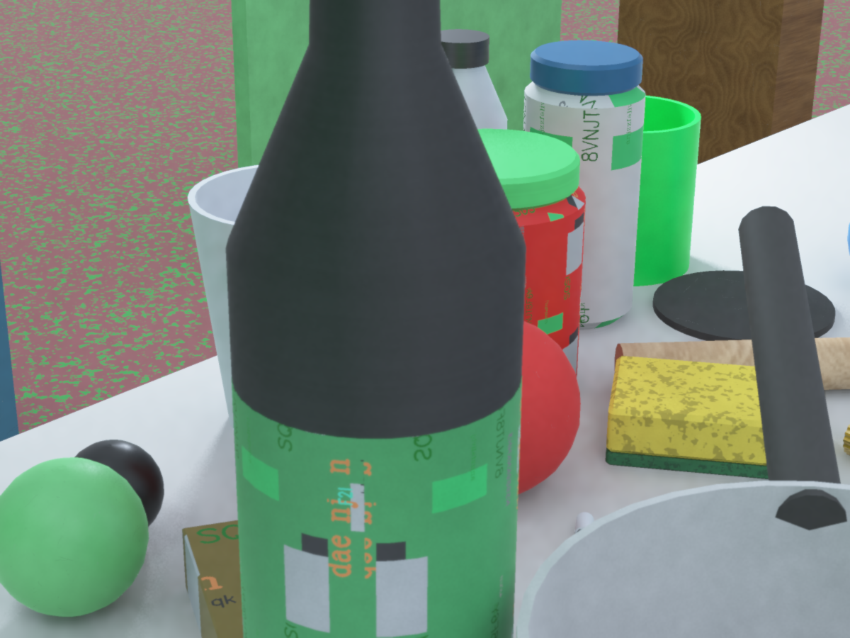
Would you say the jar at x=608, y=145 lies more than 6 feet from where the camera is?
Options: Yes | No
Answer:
No
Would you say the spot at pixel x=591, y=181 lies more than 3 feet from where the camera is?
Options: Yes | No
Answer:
No
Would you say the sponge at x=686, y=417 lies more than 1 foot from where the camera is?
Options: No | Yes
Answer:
Yes
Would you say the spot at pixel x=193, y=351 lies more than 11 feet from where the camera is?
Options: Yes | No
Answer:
No
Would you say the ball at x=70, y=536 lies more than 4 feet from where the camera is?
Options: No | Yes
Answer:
No
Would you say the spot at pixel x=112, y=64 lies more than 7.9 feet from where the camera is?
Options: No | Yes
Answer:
Yes
